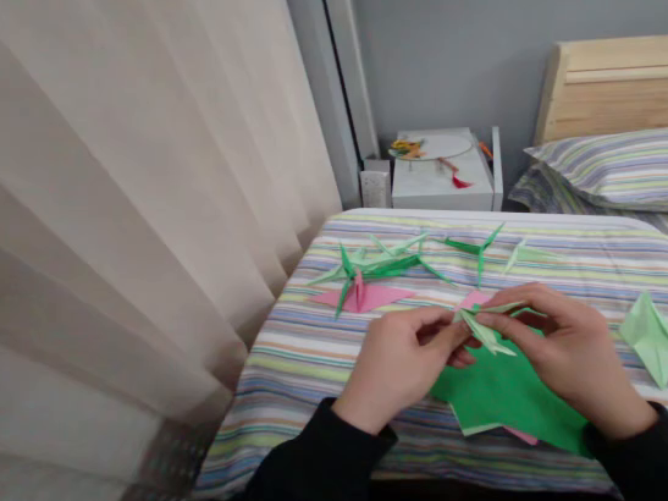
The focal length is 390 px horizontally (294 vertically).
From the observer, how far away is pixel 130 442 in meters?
0.36

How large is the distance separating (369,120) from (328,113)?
0.18 meters

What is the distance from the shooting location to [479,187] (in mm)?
845

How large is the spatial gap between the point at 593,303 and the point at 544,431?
191mm

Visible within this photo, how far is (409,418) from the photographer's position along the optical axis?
1.261 feet

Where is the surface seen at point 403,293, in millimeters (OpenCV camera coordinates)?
(86, 68, 471)

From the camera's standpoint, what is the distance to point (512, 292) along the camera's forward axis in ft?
0.97

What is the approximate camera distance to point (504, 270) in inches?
18.69

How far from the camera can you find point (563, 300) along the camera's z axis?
268 mm

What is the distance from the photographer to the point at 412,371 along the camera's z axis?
0.29 metres

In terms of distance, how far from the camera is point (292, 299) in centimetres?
51.5

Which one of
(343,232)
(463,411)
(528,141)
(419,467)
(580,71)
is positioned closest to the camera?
(463,411)

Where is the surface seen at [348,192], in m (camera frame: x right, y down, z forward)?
(0.038, -0.205, 1.020)

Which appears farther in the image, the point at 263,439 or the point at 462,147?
the point at 462,147

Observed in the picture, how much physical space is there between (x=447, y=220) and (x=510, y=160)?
0.90m

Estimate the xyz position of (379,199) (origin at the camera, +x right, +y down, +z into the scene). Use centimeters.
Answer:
(12.2, -18.2, 102.2)

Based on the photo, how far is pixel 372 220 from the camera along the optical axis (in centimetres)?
60.0

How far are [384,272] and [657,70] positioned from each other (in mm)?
1118

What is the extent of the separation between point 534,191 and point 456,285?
0.94 meters

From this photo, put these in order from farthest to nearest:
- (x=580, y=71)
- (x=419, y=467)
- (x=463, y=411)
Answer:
(x=580, y=71) → (x=419, y=467) → (x=463, y=411)

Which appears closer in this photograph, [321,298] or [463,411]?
[463,411]

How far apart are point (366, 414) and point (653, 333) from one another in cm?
30.7
